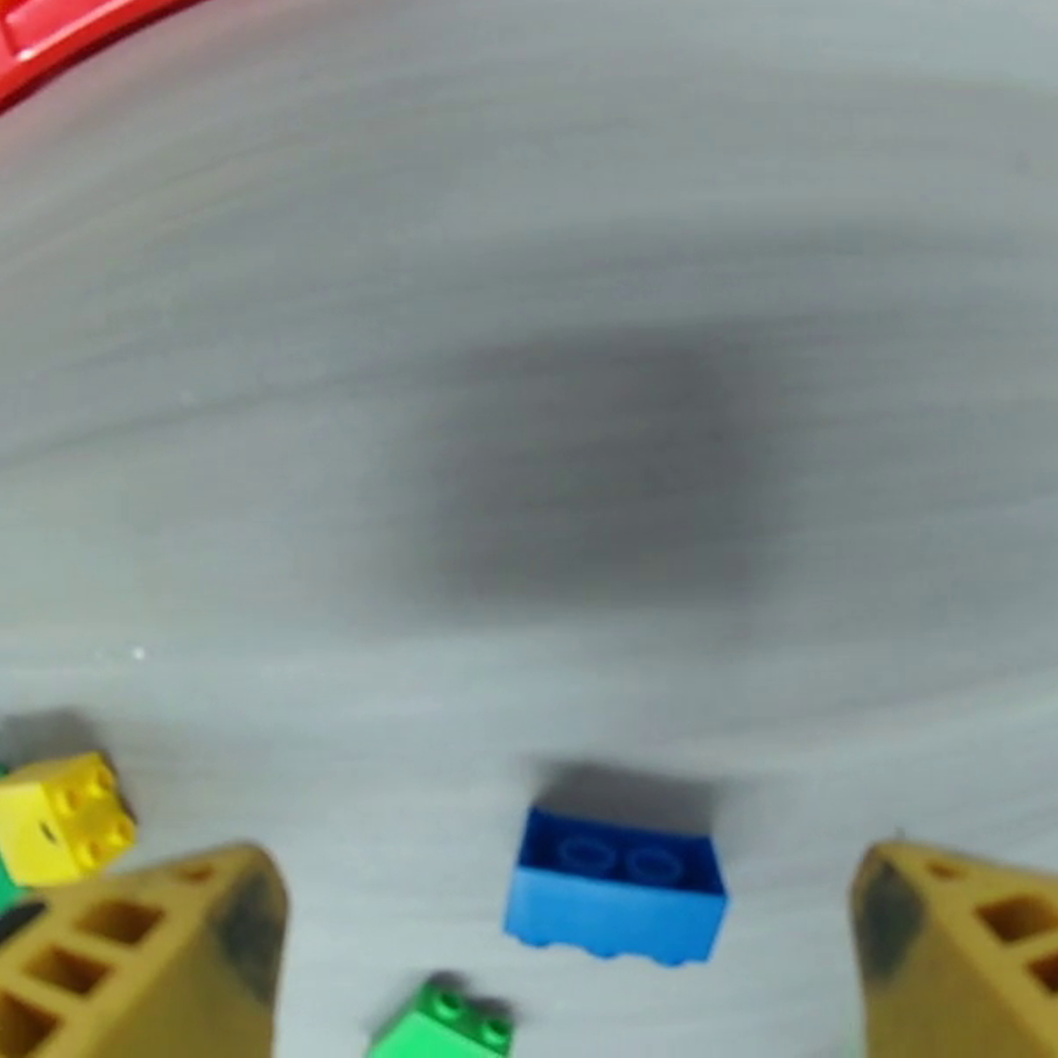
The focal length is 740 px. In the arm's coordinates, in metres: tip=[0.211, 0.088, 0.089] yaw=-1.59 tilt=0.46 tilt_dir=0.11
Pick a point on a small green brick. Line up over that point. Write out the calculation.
Small green brick: at (439, 1027)
Where the gripper would land: (609, 728)
Error right in the image ≈ -0.044 m
Error up in the image ≈ -0.087 m
Image right, in the arm's axes = (cos(yaw), sin(yaw)) = (cos(-1.59), sin(-1.59)) = (-0.019, -1.000)
Image up, in the arm's axes = (-sin(yaw), cos(yaw)) = (1.000, -0.019)
Move = error right × image right + error up × image up = -0.044 × (-0.019, -1.000) + (-0.087) × (1.000, -0.019) = (-0.086, 0.046) m
Target = tip + move = (0.211, 0.088) + (-0.086, 0.046) = (0.125, 0.134) m
Distance to move = √((-0.086)² + 0.046²) = 0.098 m
Lined up before moving (within 0.02 m)? 0.098 ≥ 0.02, so no
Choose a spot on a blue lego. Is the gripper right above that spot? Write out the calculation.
Blue lego: at (604, 888)
Where the gripper would land: (609, 728)
Error right in the image ≈ 0.000 m
Error up in the image ≈ -0.027 m
Image right, in the arm's axes = (cos(yaw), sin(yaw)) = (cos(-1.59), sin(-1.59)) = (-0.019, -1.000)
Image up, in the arm's axes = (-sin(yaw), cos(yaw)) = (1.000, -0.019)
Move = error right × image right + error up × image up = 0.000 × (-0.019, -1.000) + (-0.027) × (1.000, -0.019) = (-0.027, 0.001) m
Target = tip + move = (0.211, 0.088) + (-0.027, 0.001) = (0.184, 0.089) m
Distance to move = √((-0.027)² + 0.001²) = 0.027 m
Lined up (within 0.02 m)? 0.027 ≥ 0.02, so no
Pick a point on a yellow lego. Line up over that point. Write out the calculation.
Yellow lego: at (58, 822)
Where the gripper would land: (609, 728)
Error right in the image ≈ -0.147 m
Error up in the image ≈ -0.032 m
Image right, in the arm's axes = (cos(yaw), sin(yaw)) = (cos(-1.59), sin(-1.59)) = (-0.019, -1.000)
Image up, in the arm's axes = (-sin(yaw), cos(yaw)) = (1.000, -0.019)
Move = error right × image right + error up × image up = -0.147 × (-0.019, -1.000) + (-0.032) × (1.000, -0.019) = (-0.029, 0.148) m
Target = tip + move = (0.211, 0.088) + (-0.029, 0.148) = (0.182, 0.236) m
Distance to move = √((-0.029)² + 0.148²) = 0.151 m
Lined up before moving (within 0.02 m)? 0.151 ≥ 0.02, so no
